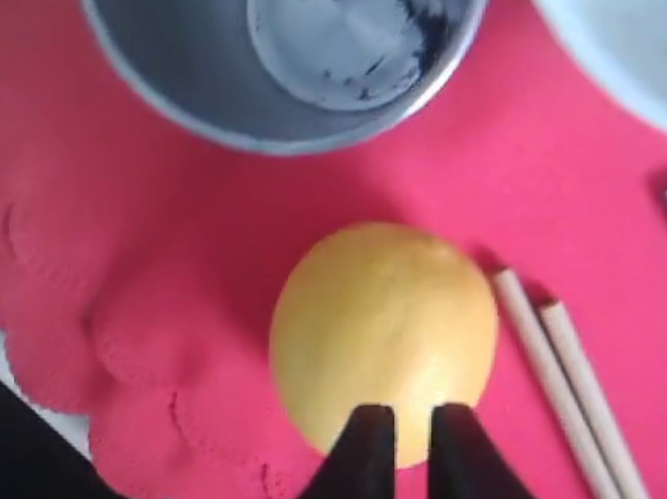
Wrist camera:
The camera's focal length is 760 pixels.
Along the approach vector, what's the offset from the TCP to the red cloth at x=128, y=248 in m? About 0.111 m.
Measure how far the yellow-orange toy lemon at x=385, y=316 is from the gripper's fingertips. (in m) About 0.056 m.
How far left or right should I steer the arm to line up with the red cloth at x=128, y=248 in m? Left: 0.083 m.
